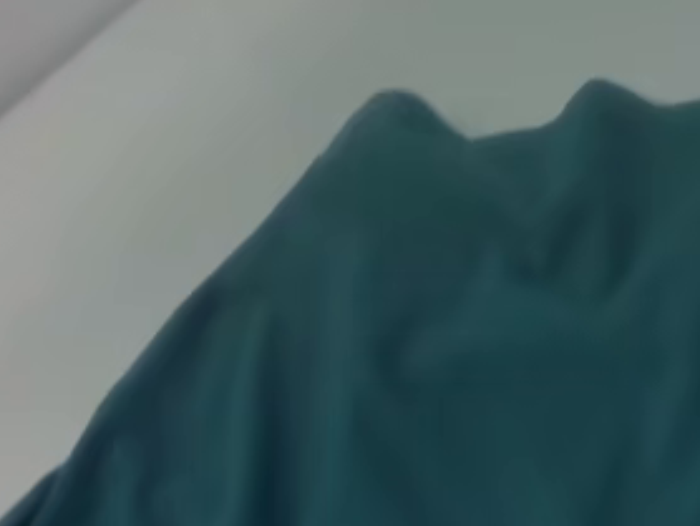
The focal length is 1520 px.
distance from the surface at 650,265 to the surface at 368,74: 32.0 centimetres
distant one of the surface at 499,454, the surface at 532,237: the surface at 532,237
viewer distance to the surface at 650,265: 54.2 centimetres
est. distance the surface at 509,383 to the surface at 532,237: 8.7 centimetres
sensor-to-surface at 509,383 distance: 51.8 centimetres
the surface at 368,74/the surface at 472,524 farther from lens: the surface at 368,74
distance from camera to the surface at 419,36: 84.2 centimetres
